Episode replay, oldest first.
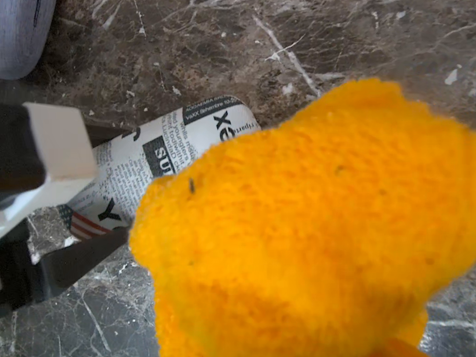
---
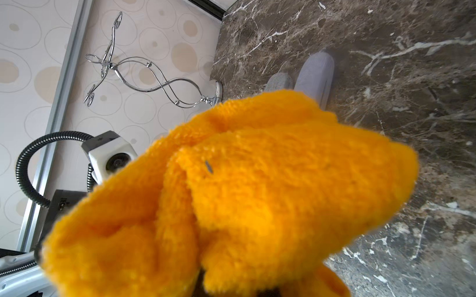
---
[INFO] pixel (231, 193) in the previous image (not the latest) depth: 0.07 metres
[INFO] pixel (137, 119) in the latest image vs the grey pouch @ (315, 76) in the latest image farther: pixel (137, 119) in the latest image
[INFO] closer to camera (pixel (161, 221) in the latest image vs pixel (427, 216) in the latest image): pixel (161, 221) in the latest image
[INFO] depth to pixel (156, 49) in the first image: 0.26 metres
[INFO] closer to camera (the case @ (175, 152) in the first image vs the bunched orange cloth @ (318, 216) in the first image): the bunched orange cloth
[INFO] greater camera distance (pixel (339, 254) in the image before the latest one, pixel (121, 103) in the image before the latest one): pixel (121, 103) in the image before the latest one
